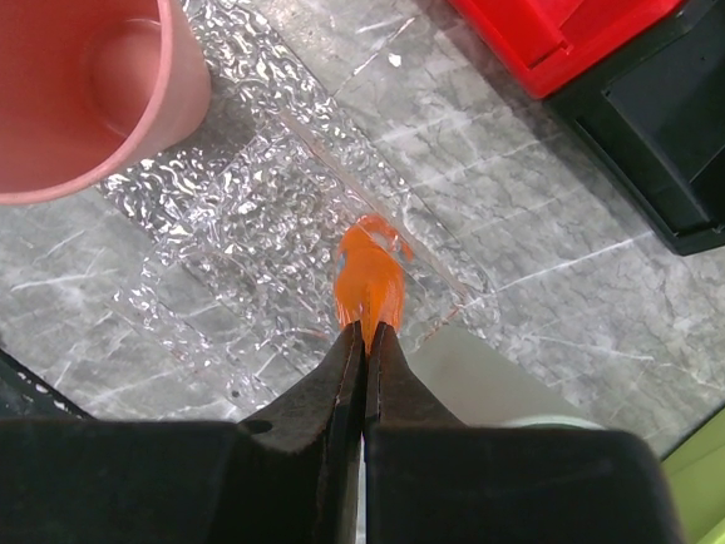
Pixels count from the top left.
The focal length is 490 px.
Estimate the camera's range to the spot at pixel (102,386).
Approx. 11.0 in
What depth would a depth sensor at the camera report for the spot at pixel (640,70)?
Approx. 10.3 in
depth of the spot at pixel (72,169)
Approx. 6.4 in
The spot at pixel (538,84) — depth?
Approx. 8.9 in
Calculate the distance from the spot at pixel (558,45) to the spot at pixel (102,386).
Approx. 11.4 in
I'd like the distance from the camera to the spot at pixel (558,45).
Approx. 8.4 in
